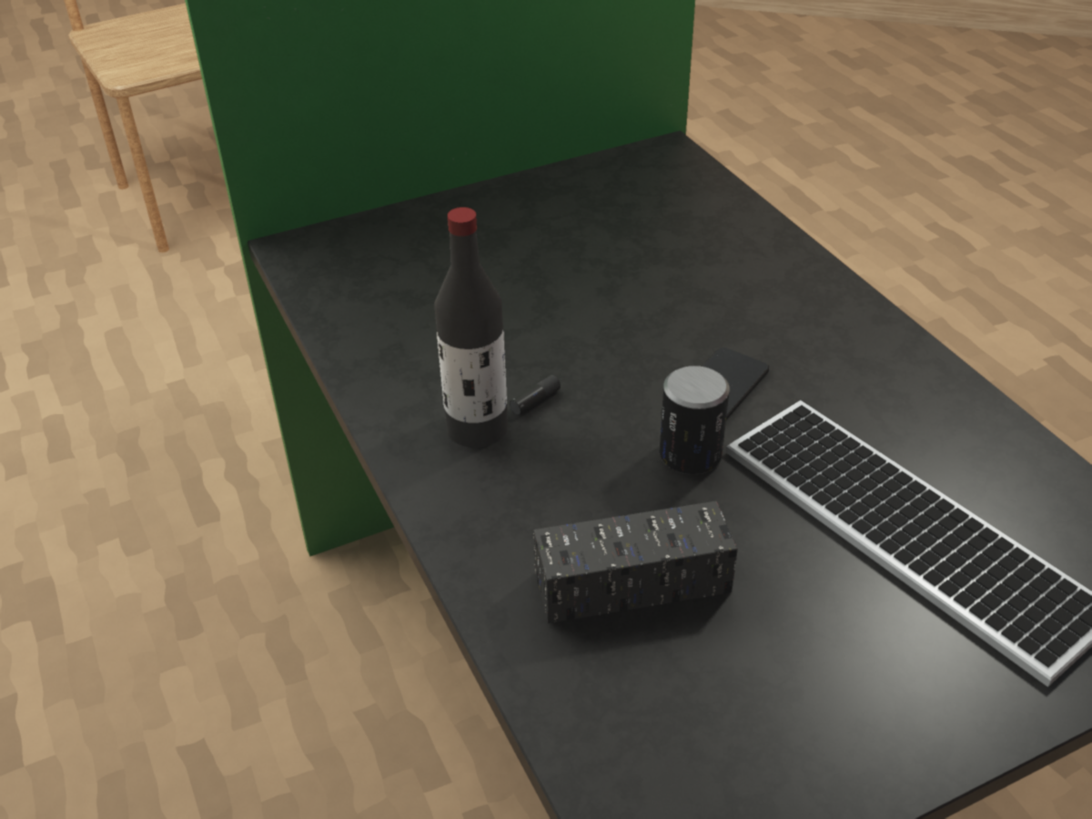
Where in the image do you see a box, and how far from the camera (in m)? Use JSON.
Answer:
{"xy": [633, 561], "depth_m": 1.171}

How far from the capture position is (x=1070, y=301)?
2.800 meters

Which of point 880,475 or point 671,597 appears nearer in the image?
point 671,597

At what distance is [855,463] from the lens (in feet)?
4.418

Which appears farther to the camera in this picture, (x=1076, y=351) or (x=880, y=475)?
(x=1076, y=351)

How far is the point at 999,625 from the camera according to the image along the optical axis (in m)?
1.166

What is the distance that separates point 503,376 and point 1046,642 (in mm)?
644

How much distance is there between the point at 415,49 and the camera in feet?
5.563

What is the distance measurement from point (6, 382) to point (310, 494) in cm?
96.2

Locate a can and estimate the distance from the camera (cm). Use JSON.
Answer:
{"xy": [693, 419], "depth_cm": 130.0}

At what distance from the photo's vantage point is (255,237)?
69.36 inches

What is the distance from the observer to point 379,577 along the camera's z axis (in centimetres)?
217.5

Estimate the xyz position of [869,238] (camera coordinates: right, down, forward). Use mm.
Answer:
(840, -443, 3022)

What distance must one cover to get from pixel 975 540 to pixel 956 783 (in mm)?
295

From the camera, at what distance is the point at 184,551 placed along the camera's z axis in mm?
2233

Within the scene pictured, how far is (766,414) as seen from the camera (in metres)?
1.440

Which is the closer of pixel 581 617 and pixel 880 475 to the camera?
pixel 581 617

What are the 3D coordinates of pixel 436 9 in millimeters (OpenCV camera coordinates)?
(-158, -575, 1673)

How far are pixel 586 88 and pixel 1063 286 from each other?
1566 mm
